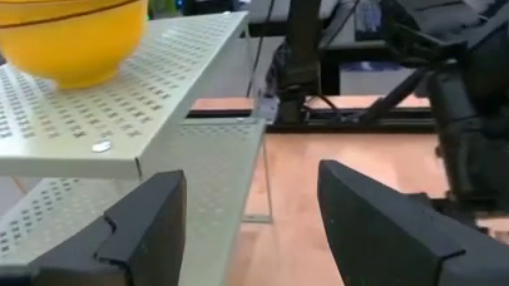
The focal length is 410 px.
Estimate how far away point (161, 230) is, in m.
0.077
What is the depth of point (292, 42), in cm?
71.0
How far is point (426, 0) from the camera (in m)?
0.395
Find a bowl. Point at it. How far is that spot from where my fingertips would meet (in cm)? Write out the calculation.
Where the fingertips would meet: at (247, 175), depth ≈ 11.0 cm
Bowl: at (72, 49), depth ≈ 25.6 cm
Forward = object depth - fingertip depth = 25.6 - 11.0 = 14.6 cm
Right of the fingertips ≈ -9.7 cm
Down from the fingertips ≈ -5.4 cm
Straight-line distance = √(forward² + right² + down²) = √(14.6² + (-9.7)² + (-5.4)²) = 18.3 cm
